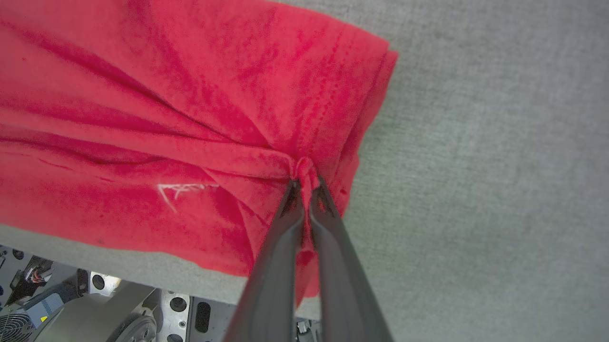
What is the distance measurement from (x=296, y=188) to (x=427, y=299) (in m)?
0.102

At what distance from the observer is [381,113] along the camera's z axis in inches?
3.90

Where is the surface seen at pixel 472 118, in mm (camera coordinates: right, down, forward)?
(72, -21, 98)

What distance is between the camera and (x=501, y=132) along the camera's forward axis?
0.324 ft

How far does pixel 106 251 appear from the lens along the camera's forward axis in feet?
0.438

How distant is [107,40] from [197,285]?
0.132 m

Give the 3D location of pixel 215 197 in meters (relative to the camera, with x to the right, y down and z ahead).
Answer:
(-0.042, 0.014, 0.111)

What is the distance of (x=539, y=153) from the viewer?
10.0 cm

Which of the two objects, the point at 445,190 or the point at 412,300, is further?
the point at 412,300

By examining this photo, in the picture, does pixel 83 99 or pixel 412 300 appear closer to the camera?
pixel 83 99

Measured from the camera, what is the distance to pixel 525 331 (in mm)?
129

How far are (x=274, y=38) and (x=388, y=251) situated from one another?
0.368 feet

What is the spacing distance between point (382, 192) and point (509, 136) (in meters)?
0.059

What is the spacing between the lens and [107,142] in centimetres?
10.3

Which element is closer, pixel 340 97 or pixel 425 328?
pixel 340 97

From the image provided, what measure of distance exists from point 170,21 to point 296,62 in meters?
0.053

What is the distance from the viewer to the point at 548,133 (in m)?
0.098

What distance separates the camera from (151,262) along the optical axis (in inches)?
5.24

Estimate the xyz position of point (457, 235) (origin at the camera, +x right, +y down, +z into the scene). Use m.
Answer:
(0.076, 0.033, 0.113)

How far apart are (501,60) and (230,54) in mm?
111

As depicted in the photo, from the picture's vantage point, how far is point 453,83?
0.311 ft
